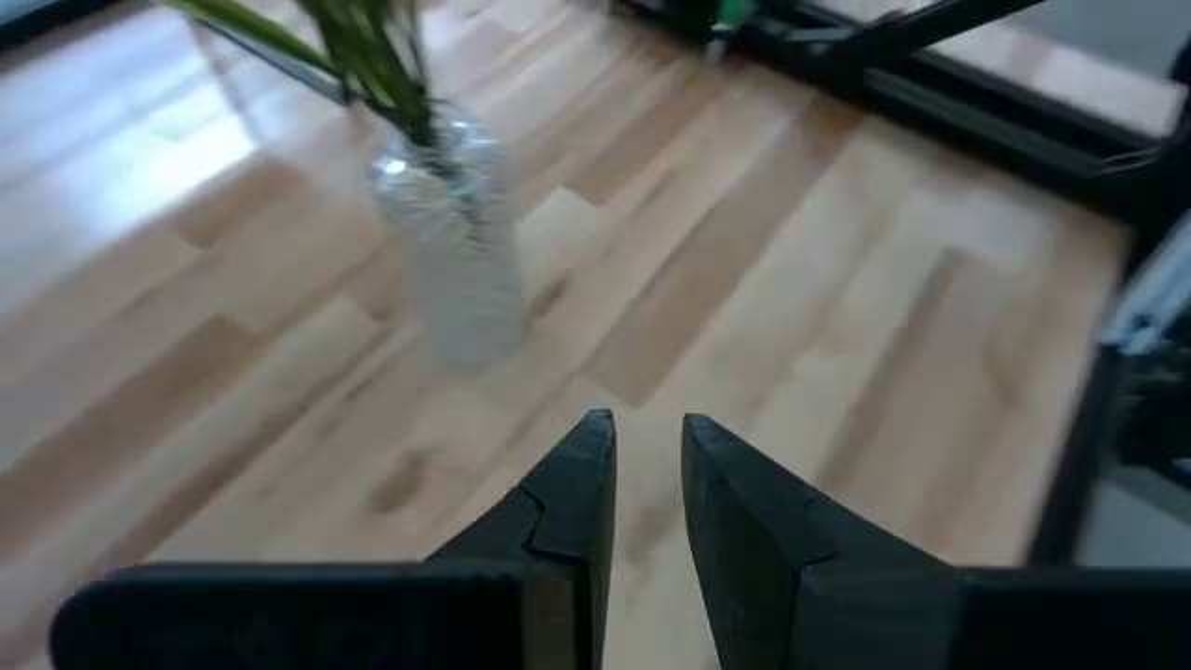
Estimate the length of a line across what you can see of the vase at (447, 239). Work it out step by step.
Actual size ~ 4.7 cm
Opposite edges: (403, 254), (509, 219)
Size in pixels = sqrt((509 - 403)**2 + (254 - 219)**2) = 112 px
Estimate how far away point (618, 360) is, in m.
0.328
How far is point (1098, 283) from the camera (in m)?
0.369
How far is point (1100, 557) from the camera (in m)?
0.281
